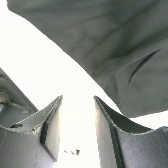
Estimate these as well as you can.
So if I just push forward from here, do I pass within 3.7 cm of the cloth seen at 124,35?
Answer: No
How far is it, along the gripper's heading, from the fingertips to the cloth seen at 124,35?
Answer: 4.8 cm
